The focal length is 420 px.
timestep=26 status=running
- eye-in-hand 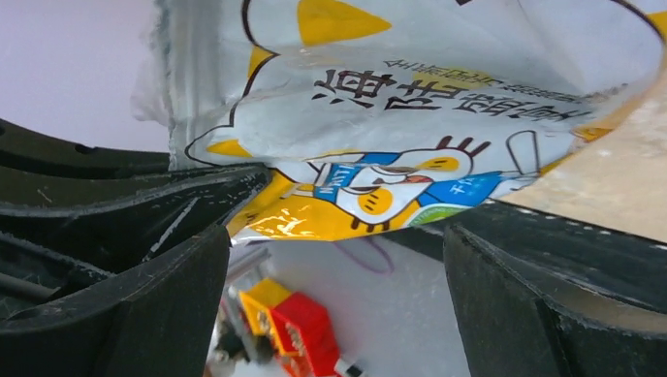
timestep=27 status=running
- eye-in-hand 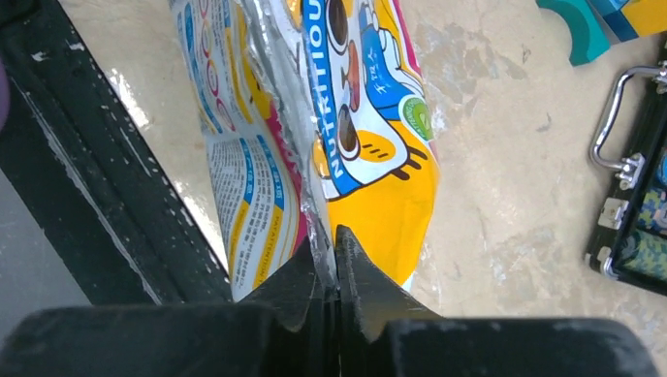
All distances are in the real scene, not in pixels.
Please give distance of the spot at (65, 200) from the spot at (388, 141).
11.7 inches
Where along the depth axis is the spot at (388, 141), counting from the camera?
8.3 inches
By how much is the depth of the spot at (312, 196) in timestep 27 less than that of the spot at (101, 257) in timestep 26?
2.8 inches
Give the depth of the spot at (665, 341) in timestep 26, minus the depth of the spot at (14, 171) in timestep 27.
-11.9 inches
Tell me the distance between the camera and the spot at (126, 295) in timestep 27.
14.6 inches
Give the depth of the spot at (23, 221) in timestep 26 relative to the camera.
5.9 inches
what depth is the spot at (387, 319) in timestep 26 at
28.3 inches
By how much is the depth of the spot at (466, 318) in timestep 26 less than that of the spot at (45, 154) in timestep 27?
9.0 inches
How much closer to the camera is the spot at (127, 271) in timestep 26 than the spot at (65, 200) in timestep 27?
10.2 inches
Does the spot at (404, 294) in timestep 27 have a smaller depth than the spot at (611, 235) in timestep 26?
Yes
